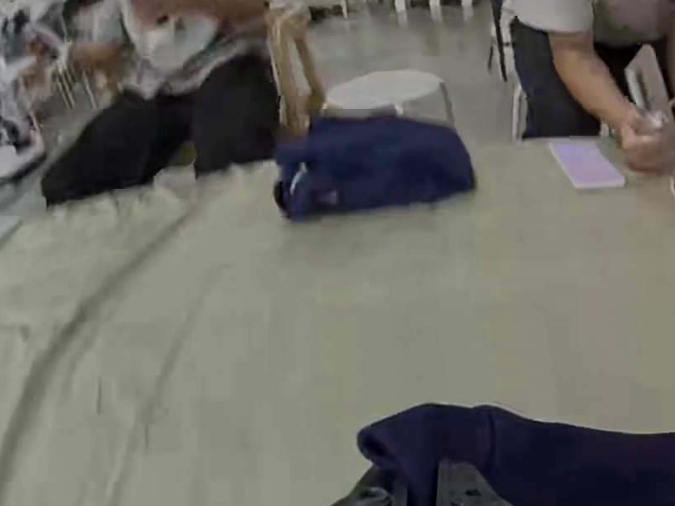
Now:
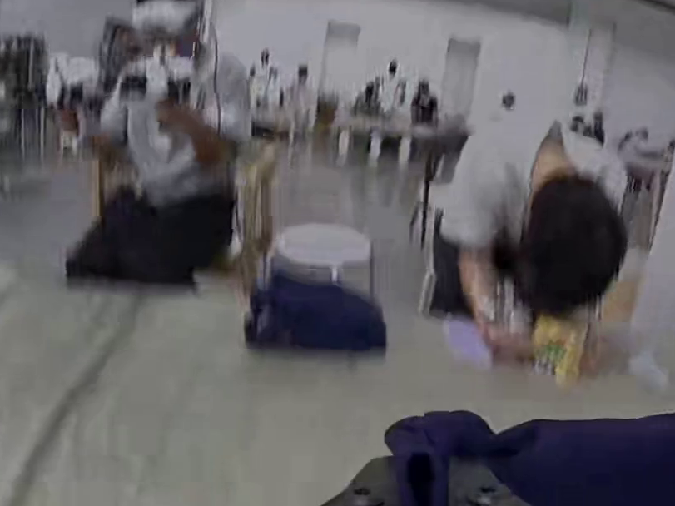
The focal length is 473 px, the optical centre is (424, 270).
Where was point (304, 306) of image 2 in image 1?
[350, 151]
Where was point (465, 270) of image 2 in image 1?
[565, 63]
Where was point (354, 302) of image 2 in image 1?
[420, 129]
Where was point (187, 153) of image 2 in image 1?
[202, 31]
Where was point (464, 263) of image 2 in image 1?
[561, 55]
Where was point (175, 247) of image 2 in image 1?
[197, 131]
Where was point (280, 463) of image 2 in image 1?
[325, 389]
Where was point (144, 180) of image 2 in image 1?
[157, 75]
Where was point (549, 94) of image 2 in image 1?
out of view
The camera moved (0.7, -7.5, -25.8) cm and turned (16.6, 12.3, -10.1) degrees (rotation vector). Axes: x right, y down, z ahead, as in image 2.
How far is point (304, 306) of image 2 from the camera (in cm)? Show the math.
In image 1: (350, 151)
Lens distortion: small
Corrected for the turn = (350, 151) rotated by (-16.6, -12.3, 10.1) degrees = (256, 267)
Parallax in x = 256 - 304 = -48 px
Pixels from centre = 256 - 424 = -168 px
Depth = (focal length × move right - pixels from centre × move ahead) / parallax = (473 × 0.7 - (-168) × (-25.8)) / (-48) = (331.1 - 4334.4) / (-48) = -4003.3 / (-48) = 83.4 cm
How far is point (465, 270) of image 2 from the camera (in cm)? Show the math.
In image 1: (565, 63)
Lens distortion: too large to triangulate
Estimated depth ≈ 109.0 cm
